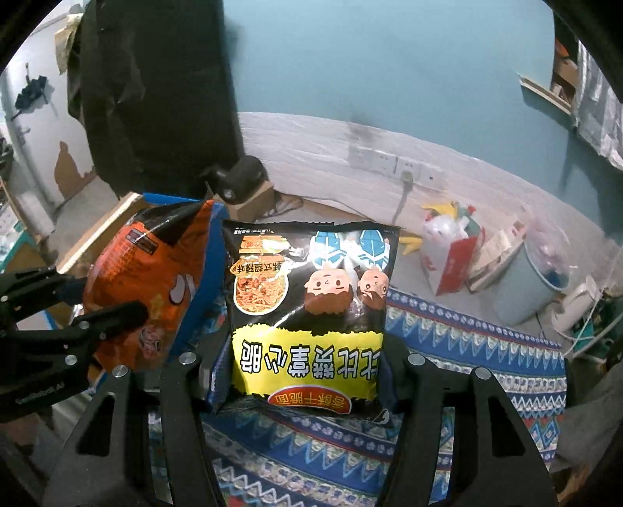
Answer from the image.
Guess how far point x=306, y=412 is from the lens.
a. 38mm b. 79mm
b

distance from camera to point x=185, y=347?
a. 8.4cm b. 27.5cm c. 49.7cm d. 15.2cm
b

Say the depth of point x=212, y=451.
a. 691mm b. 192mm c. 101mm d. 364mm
b

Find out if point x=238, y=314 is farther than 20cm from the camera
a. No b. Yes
a

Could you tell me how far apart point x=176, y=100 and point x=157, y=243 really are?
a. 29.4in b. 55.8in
a

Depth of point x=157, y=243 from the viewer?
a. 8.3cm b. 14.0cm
b

